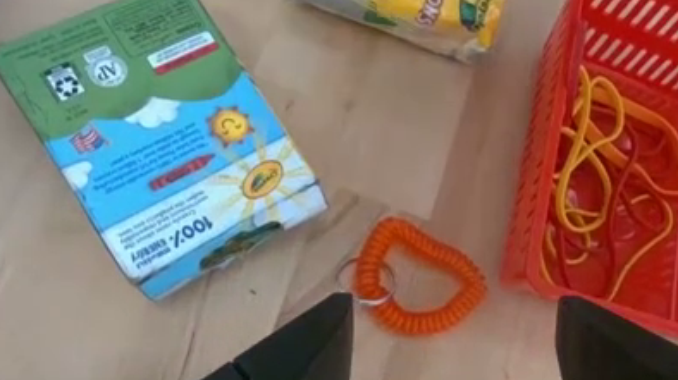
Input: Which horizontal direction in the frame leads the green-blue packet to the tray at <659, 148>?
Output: right
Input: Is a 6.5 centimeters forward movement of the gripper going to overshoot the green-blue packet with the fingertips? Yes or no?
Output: no
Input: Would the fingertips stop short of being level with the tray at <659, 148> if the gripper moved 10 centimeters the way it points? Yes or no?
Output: yes
